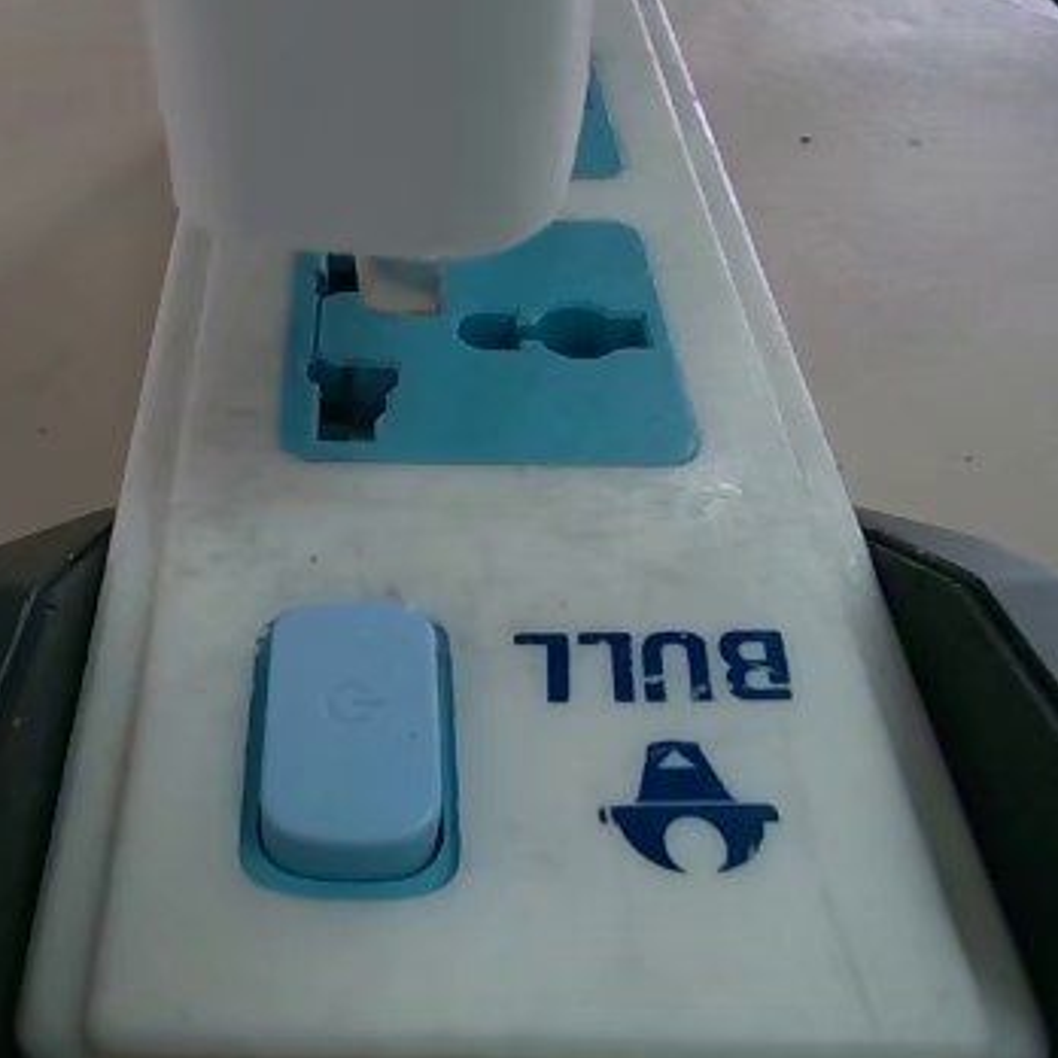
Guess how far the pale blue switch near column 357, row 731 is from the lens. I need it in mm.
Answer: 73 millimetres
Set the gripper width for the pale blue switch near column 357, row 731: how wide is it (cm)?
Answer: 1.1 centimetres
